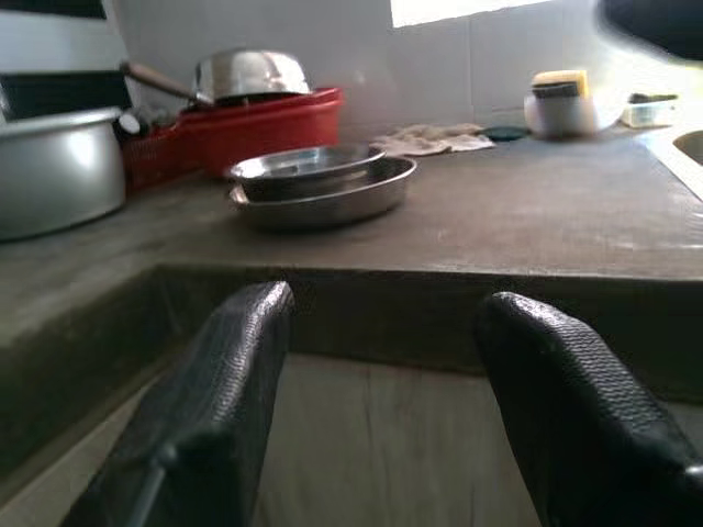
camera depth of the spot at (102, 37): 92.7 centimeters
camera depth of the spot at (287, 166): 50.7 centimeters
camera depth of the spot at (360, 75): 83.7 centimeters
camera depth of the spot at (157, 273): 37.7 centimeters
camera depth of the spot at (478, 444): 36.2 centimeters
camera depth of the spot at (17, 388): 28.1 centimeters
